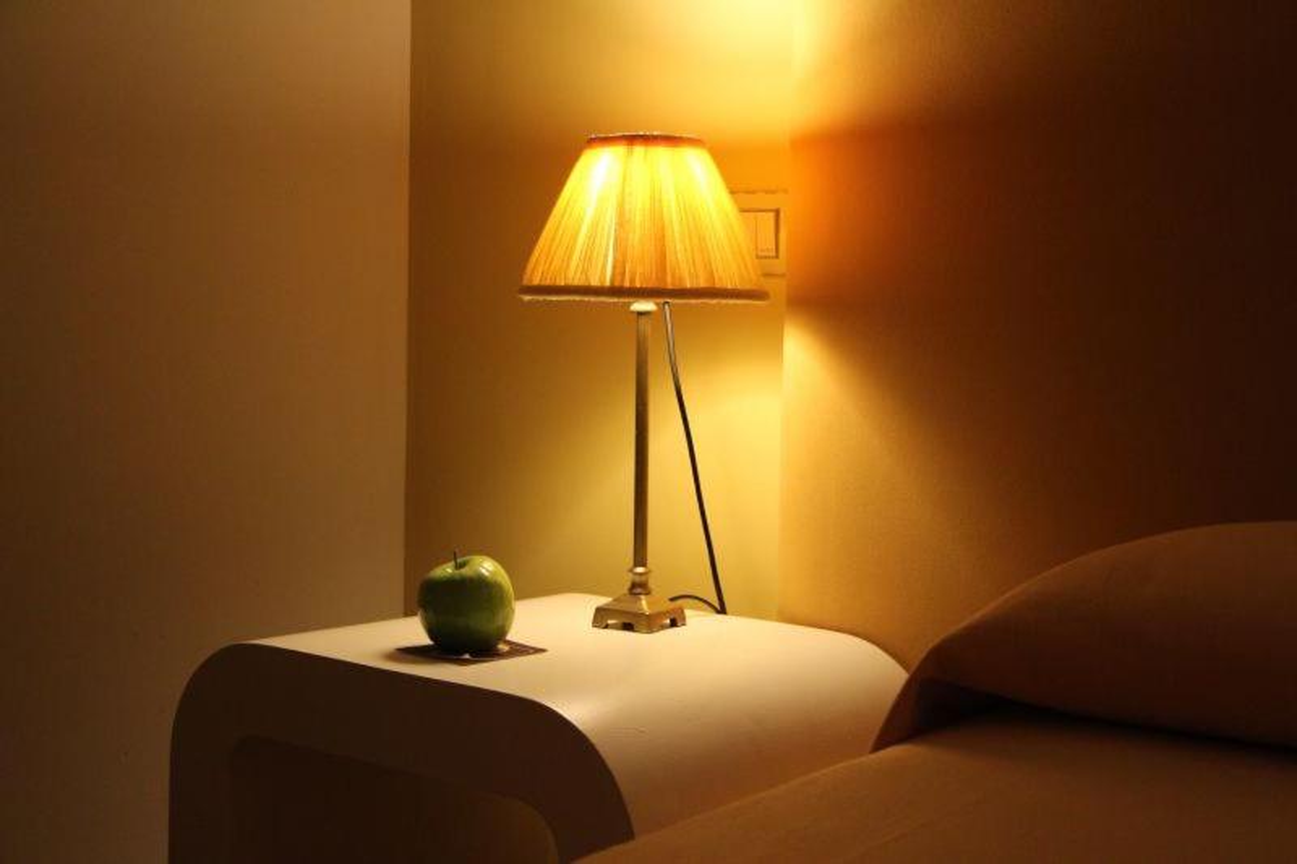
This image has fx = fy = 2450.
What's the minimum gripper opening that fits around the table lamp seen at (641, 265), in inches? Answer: 7.8
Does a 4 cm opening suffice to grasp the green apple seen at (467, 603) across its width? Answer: No
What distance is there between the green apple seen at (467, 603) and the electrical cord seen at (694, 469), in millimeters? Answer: 370
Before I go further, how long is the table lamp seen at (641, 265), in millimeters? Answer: 402
